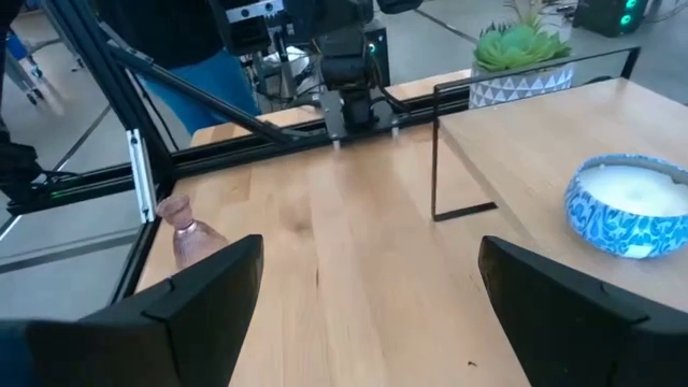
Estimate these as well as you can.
What's the horizontal offset of the blue-patterned votive holder at (629, 204) from the tool tip in this view?
Options: right by 14cm | left by 14cm
=> right by 14cm
Along the approach direction, how far is the blue-patterned votive holder at (629, 204) past the fingertips?
Options: 30cm | 15cm | 59cm | 8cm
=> 8cm
